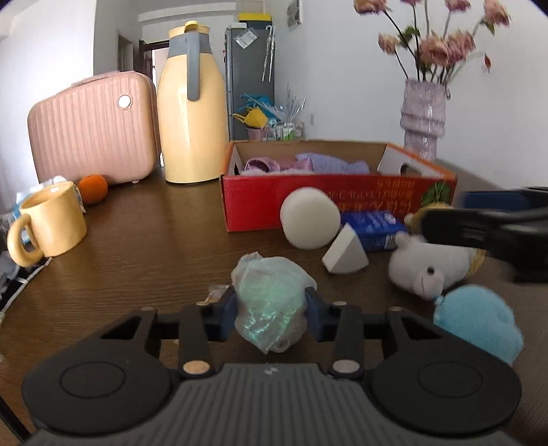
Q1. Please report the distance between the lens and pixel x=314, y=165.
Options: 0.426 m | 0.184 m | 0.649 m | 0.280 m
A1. 0.426 m

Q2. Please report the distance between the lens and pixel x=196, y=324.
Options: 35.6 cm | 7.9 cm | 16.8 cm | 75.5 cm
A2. 7.9 cm

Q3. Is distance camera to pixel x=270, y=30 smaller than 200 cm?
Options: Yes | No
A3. No

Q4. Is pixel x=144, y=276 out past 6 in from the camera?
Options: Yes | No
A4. Yes

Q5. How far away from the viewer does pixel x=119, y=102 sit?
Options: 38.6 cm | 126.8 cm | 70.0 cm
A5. 38.6 cm

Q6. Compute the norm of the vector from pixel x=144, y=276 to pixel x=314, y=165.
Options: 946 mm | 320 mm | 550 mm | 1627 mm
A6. 320 mm

